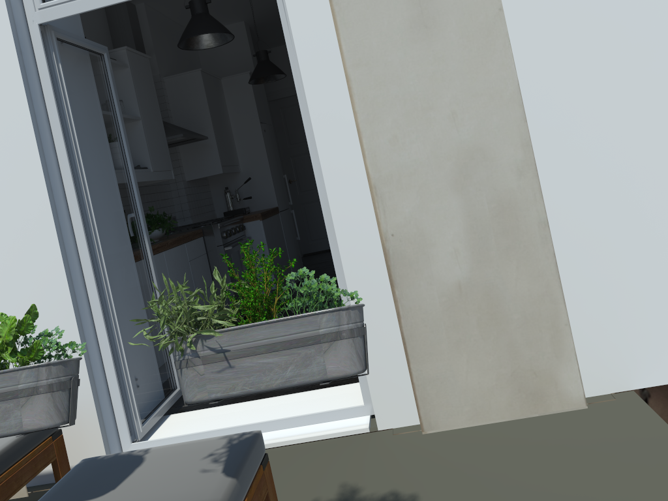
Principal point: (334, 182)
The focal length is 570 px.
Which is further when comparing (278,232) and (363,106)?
(278,232)

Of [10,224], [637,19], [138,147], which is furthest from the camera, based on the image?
[138,147]

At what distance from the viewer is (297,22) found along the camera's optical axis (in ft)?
7.78

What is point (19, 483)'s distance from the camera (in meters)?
2.09

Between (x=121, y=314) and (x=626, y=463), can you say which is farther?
(x=121, y=314)

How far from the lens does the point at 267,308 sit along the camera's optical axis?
4.67ft

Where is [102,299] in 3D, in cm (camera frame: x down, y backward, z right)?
(55, -271, -109)

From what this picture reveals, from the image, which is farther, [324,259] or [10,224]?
[324,259]

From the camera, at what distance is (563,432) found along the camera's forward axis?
2.07 meters

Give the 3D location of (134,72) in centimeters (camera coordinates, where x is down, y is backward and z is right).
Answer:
(-84, -444, -154)

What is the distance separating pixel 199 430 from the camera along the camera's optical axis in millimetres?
2752

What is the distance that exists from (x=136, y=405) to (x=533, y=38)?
7.96 feet

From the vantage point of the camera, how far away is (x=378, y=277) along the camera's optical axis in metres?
2.37

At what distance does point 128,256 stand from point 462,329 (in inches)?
299

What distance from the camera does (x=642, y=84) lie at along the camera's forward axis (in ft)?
7.30

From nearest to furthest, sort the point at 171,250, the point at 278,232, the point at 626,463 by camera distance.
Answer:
the point at 626,463 → the point at 171,250 → the point at 278,232

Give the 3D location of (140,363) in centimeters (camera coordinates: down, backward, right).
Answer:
(272, -865, -291)

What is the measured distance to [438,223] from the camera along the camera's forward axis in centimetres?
224

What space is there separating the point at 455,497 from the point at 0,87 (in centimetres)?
244

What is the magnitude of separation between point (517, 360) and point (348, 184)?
952 mm

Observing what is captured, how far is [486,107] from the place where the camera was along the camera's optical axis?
221 cm

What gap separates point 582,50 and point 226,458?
192cm

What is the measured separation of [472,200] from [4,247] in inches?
80.5
